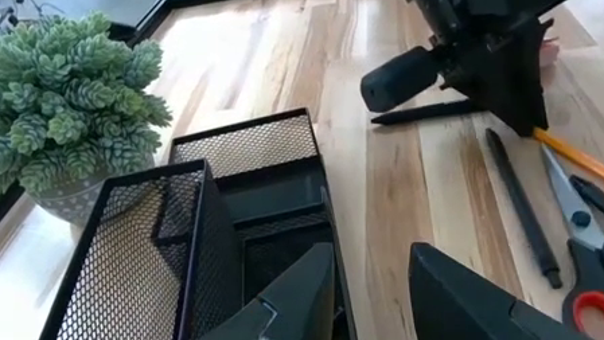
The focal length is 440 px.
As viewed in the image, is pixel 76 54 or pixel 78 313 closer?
pixel 78 313

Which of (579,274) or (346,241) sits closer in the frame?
(579,274)

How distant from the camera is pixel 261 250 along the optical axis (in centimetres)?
25.3

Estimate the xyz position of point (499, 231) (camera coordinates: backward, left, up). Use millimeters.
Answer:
(-260, -123, -39)

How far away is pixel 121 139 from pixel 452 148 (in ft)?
0.792

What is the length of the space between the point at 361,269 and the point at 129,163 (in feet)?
0.574

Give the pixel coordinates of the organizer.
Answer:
(229, 214)

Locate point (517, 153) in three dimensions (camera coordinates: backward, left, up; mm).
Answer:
(-307, -158, 12)

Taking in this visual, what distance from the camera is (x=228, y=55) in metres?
0.556

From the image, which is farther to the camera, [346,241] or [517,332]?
[346,241]

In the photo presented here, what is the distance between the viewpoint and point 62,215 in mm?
340

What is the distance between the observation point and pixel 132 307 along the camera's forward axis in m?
0.209

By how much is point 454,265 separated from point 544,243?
7.49 inches

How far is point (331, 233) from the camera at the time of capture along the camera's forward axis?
25.1 centimetres

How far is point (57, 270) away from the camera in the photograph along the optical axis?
0.330 m

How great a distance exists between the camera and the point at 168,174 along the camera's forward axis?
21.7 centimetres

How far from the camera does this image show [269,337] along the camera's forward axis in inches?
2.39

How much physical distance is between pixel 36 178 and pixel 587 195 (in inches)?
13.79
